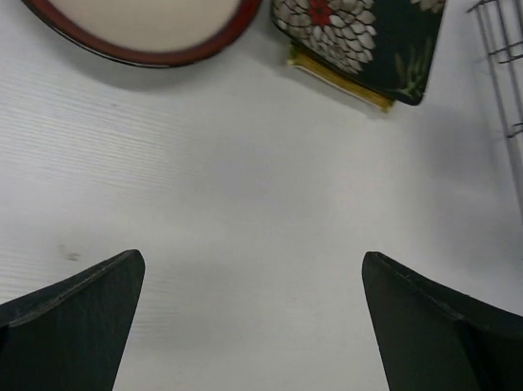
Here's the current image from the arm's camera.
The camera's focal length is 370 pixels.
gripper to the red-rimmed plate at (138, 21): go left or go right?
Left.
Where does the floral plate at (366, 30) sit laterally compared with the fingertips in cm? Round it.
Right by 10 centimetres.
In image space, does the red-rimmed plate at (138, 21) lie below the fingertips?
No.
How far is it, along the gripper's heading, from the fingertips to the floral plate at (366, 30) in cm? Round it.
~29 centimetres.
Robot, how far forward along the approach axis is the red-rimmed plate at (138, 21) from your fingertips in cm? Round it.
~24 centimetres.
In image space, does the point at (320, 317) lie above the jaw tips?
No.
